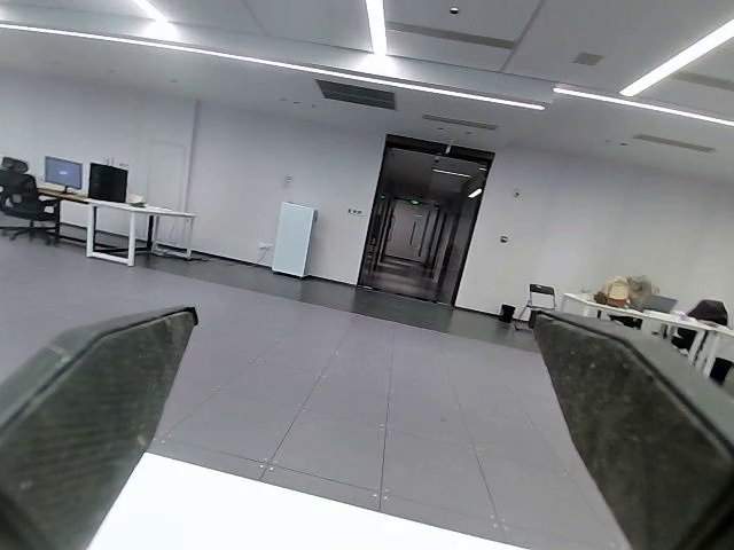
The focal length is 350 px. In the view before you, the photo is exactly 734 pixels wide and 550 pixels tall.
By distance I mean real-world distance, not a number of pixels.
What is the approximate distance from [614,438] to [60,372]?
0.334ft

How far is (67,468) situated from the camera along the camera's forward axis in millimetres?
61

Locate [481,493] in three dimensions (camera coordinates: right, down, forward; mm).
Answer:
(454, 775, 1363)

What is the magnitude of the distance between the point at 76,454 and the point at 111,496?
0.059 ft

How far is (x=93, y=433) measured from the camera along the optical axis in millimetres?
67

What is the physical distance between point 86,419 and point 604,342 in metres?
0.099

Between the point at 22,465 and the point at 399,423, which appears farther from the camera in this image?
the point at 399,423

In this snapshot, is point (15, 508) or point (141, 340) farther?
point (141, 340)

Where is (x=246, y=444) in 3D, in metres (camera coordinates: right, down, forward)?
(-0.480, 0.603, 1.409)

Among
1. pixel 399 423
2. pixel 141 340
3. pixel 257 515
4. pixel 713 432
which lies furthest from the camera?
pixel 399 423

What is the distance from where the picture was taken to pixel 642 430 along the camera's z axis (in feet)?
0.202

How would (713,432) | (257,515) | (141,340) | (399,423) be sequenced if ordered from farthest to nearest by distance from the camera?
(399,423) → (257,515) → (141,340) → (713,432)

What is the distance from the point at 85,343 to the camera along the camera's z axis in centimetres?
6.3

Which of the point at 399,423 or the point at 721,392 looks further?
the point at 399,423

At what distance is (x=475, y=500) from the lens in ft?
4.333

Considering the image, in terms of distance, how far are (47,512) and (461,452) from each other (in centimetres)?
178.3

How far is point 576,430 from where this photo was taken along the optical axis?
8.1 centimetres

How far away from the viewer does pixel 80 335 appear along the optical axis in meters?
0.065

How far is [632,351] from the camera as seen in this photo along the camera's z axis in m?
0.062

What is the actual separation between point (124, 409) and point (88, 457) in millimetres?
11

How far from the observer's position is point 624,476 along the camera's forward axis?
0.067 metres

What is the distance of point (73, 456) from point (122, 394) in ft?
0.045

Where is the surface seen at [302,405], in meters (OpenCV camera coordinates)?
(-0.321, 0.564, 1.779)
